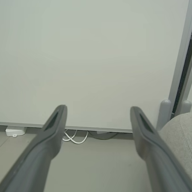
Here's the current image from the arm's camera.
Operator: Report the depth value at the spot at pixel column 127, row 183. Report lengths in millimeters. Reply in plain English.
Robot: From the lens, the spot at pixel column 127, row 183 is about 579 mm away.
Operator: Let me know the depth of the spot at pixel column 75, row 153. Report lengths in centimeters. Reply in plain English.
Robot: Looking through the camera, the spot at pixel column 75, row 153 is about 71.5 cm away.
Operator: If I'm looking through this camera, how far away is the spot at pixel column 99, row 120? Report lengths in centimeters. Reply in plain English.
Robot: The estimated depth of the spot at pixel column 99, row 120 from the camera is 72.9 cm.
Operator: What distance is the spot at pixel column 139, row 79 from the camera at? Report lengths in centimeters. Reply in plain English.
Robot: Relative to the camera, the spot at pixel column 139, row 79 sits at a depth of 61.7 cm.
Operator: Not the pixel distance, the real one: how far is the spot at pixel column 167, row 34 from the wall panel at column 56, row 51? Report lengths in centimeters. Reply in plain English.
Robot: From the spot at pixel column 167, row 34 to the wall panel at column 56, row 51 it is 39.8 cm.
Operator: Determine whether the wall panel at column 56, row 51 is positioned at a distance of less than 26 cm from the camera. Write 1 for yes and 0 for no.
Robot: 0
